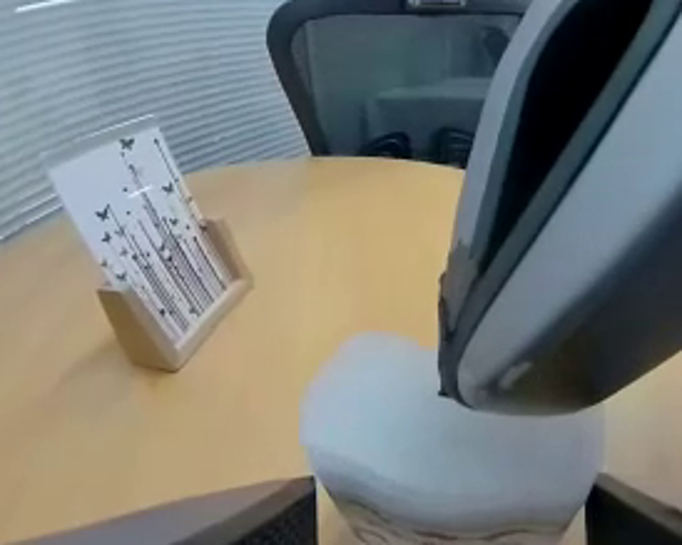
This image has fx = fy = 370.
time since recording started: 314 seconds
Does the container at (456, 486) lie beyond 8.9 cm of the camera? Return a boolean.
false

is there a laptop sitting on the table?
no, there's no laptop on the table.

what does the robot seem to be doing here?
it looks like the gripper is holding or reaching for a whitish rounded object at the table.

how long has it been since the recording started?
it's been 314 seconds since the recording started.

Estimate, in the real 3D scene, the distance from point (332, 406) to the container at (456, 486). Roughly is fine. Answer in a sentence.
The distance separating point (332, 406) and the container at (456, 486) is roughly 3 cm.

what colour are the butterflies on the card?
black

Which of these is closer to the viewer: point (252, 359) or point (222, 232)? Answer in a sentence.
Weighing point (252, 359) against point (222, 232) for camera distance, the nearer is point (252, 359).

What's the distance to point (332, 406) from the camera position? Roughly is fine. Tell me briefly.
Measured from the camera, point (332, 406) is 7 cm away.

